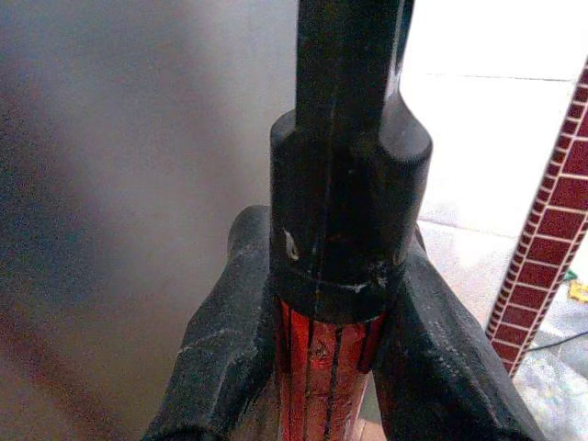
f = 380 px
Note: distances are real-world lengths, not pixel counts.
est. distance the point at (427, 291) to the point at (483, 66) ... 0.486 m
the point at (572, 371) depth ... 0.899 m
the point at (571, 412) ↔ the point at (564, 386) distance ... 0.061 m
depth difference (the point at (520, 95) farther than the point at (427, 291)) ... 0.392 m
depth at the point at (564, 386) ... 0.871 m
